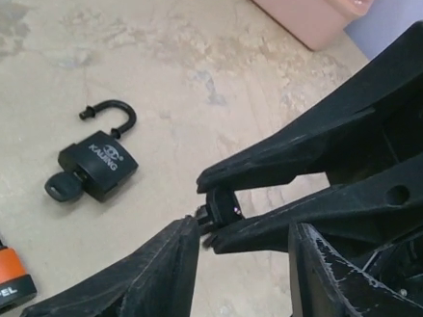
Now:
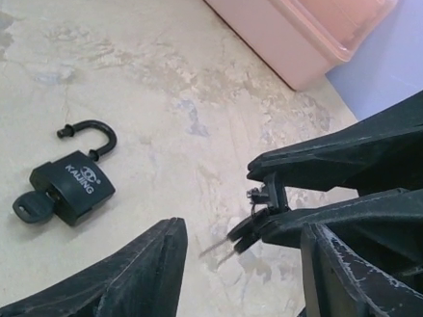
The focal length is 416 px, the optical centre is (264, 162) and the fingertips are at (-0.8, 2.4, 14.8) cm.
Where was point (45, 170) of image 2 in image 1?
[71, 151]
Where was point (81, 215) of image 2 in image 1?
[108, 191]
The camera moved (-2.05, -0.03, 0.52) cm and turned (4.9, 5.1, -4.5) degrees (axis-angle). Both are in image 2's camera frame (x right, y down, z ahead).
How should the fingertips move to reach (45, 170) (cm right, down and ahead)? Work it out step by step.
Same point in image 1: (71, 151)
Lens distortion: small
Without the rotation = (71, 151) rotated by (-4.9, -5.1, 4.5) degrees = (24, 170)
Disparity in x = 24 - 45 = -21 px
Pixels from centre = 24 - 264 = -240 px
Depth = (focal length * move right - pixels from centre * move ahead) / disparity = (416 * (-2.05) - (-240) * 0.52) / (-21) = (-852.8 - (-124.8)) / (-21) = -728 / (-21) = 34.7 cm
Right of the camera ~ -18.5 cm
Down from the camera ~ 0.6 cm
Offset = (right, down, depth) - fingertips = (-18.5, 0.6, 34.7) - (-0.8, 2.4, 14.8) = (-17.7, -1.8, 19.9) cm
Would the fingertips close on that exact spot? no
